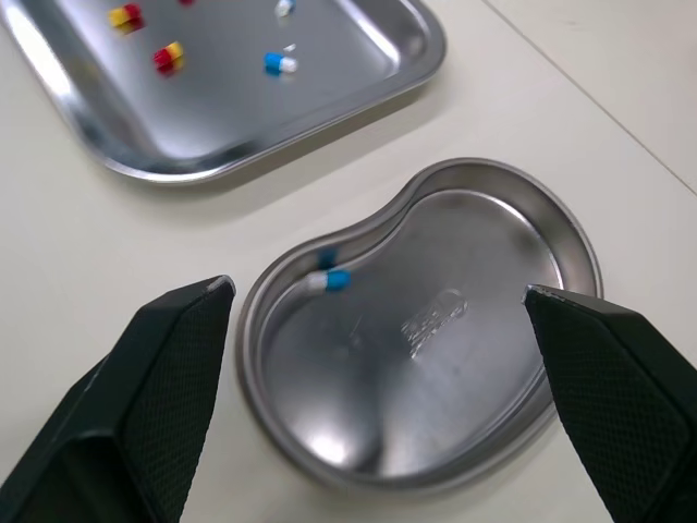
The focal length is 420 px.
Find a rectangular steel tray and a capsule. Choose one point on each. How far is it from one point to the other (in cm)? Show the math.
Rectangular steel tray: at (105, 93), depth ≈ 21.1 cm
Capsule: at (277, 64), depth ≈ 24.3 cm
Offset in the image plane ≈ 8.7 cm
Depth offset = 24.3 − 21.1 = 3.2 cm
Straight-line distance = √(offset in the image plane² + depth offset²) = √(8.7² + 3.2²) = 9.3 cm
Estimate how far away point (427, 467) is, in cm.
16.3
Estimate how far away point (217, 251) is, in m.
0.19
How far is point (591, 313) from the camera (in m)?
0.08
